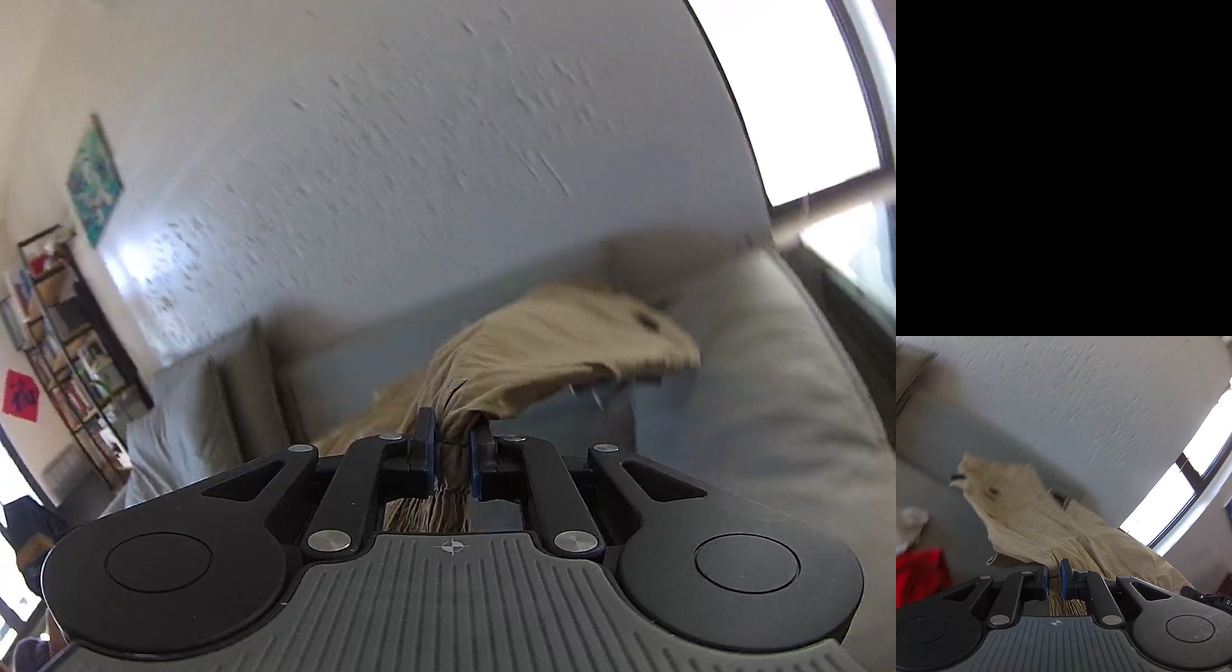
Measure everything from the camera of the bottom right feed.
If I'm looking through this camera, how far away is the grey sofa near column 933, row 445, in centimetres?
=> Around 60.0 centimetres.
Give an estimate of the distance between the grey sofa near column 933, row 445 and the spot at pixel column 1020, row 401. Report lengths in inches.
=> Around 16.0 inches.
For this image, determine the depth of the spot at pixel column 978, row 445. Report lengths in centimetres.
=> Around 67.2 centimetres.
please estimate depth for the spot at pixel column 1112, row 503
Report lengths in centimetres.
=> Around 103.1 centimetres.
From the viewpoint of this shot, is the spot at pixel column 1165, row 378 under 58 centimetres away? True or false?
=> False.
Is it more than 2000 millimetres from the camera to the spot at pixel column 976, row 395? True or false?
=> False.
